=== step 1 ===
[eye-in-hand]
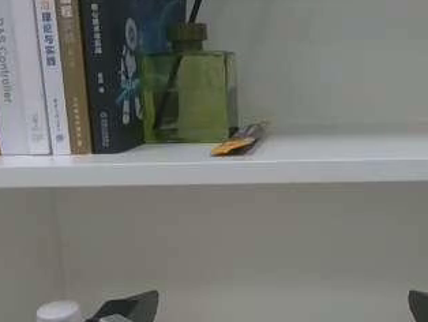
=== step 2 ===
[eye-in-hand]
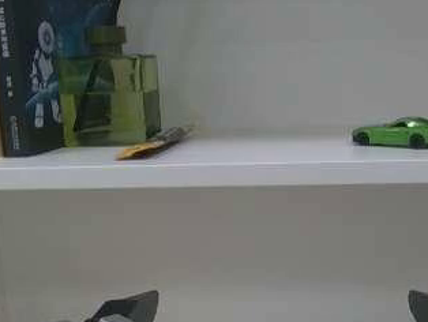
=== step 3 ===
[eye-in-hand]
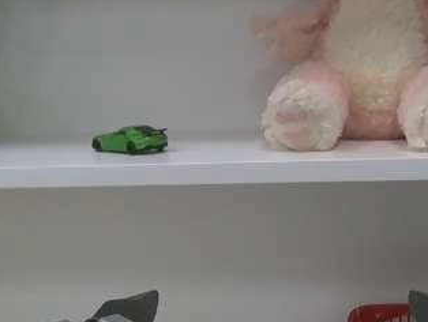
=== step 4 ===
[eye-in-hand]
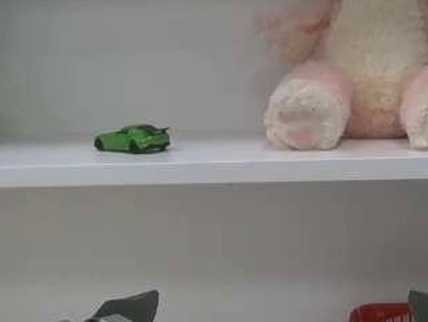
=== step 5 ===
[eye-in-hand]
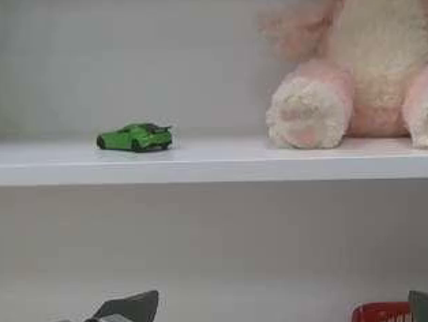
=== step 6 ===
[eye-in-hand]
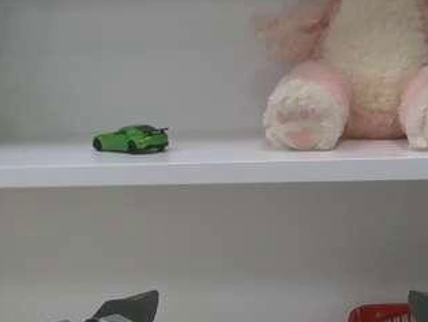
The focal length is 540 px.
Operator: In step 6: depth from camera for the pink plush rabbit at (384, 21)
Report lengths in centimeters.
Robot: 49.9 centimetres
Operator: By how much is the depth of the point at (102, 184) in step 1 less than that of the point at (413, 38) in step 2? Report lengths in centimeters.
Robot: 15.5 centimetres
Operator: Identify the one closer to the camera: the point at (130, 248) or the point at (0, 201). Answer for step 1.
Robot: The point at (0, 201)
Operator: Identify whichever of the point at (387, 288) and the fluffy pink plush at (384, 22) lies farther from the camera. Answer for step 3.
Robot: The point at (387, 288)
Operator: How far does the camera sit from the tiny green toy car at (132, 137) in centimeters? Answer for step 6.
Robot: 49.7 centimetres
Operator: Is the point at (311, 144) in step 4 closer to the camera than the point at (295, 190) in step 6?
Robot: Yep
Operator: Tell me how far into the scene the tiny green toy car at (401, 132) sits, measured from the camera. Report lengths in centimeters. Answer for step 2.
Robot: 44.3 centimetres
